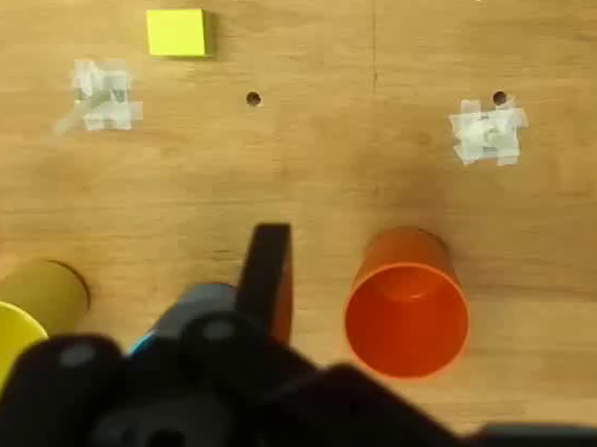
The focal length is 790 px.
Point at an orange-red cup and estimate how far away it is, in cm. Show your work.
Location: (407, 317)
Edge pixels: (354, 285), (469, 326)
Apparent span = √((469 - 354)² + (326 - 285)²) = 122 px
Real span ≈ 8.3 cm
Depth = focal length × real span / apparent span = 790 × 8.3 / 122 = 53.7 cm
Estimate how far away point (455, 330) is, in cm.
49.2
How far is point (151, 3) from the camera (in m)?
0.505
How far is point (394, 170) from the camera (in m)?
0.527
